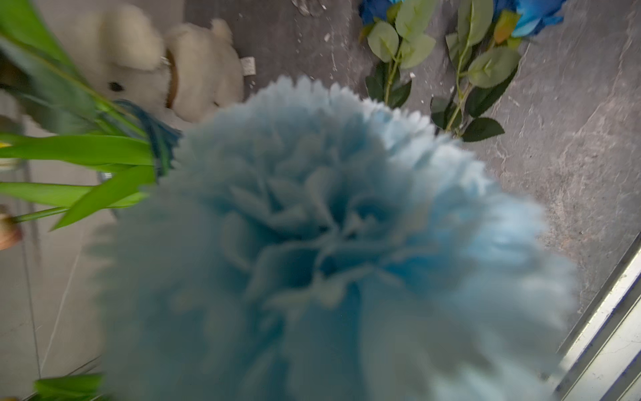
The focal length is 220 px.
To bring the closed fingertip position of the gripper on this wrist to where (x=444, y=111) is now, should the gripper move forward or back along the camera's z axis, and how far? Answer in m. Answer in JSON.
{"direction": "forward", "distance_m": 0.165}

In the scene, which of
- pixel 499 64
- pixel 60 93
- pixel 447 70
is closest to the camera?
pixel 60 93

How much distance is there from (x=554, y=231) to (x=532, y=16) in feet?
0.622

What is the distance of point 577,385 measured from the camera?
0.774ft

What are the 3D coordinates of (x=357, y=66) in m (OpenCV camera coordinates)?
(0.050, -0.157, 0.301)

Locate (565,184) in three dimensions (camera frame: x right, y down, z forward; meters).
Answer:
(0.242, -0.006, 0.221)

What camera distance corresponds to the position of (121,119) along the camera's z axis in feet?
0.604

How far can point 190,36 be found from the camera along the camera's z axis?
0.321 metres

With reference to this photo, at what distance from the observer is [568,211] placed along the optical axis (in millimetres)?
222

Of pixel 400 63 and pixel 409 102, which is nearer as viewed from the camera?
pixel 400 63

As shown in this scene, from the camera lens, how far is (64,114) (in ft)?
0.563

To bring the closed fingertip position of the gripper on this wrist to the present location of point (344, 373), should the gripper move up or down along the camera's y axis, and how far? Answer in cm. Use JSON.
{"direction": "up", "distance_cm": 1.9}

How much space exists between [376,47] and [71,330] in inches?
31.57

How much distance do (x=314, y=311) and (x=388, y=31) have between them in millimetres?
268

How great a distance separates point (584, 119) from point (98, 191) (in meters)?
0.436

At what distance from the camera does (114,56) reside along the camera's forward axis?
244mm

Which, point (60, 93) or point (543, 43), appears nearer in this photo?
point (60, 93)

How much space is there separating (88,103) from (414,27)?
0.975 feet

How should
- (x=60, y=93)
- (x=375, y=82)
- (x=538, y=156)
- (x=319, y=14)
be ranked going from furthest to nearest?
(x=319, y=14) > (x=375, y=82) > (x=538, y=156) > (x=60, y=93)

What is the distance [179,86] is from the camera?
31.8cm

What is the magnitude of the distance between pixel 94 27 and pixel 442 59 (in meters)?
0.379

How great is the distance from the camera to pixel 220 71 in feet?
1.177

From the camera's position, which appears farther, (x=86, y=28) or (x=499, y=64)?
(x=86, y=28)

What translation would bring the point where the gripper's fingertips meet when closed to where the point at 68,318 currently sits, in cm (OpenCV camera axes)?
(-55.1, 20.9, 39.3)

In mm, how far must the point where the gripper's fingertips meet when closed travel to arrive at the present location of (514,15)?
258

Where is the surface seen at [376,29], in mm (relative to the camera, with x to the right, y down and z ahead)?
(59, -160, 236)

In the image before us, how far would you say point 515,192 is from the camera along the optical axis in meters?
0.240
